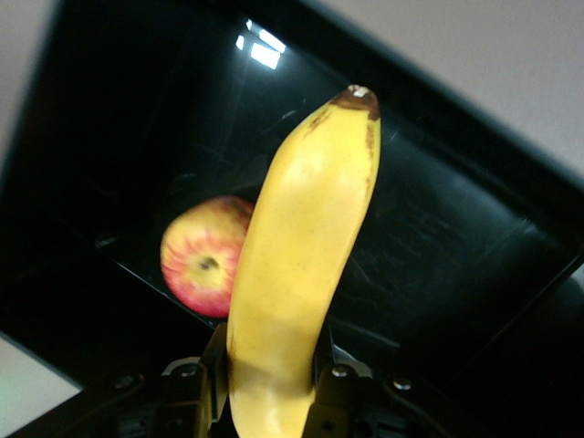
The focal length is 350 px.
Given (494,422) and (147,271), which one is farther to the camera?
(147,271)

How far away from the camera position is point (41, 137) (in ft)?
0.619

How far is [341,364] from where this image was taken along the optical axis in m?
0.123

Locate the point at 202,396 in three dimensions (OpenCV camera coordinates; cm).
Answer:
(-2.7, 5.1, 10.2)

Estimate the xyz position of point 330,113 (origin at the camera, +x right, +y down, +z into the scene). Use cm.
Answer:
(1.1, -3.3, 10.8)

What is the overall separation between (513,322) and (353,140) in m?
0.223

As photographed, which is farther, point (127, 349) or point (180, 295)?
point (127, 349)

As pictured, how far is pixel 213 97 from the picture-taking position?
24.9 centimetres

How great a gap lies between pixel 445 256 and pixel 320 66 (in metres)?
0.156

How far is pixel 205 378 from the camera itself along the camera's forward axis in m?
0.115

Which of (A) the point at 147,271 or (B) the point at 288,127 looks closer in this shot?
(B) the point at 288,127

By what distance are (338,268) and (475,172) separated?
0.530 ft

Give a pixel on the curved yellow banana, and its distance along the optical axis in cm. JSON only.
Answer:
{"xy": [297, 275], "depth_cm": 11.3}

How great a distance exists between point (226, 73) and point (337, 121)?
0.550ft

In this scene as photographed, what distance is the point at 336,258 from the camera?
113mm

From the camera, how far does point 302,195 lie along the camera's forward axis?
106 mm

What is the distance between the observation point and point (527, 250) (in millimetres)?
237

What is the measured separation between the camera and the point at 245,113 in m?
0.248
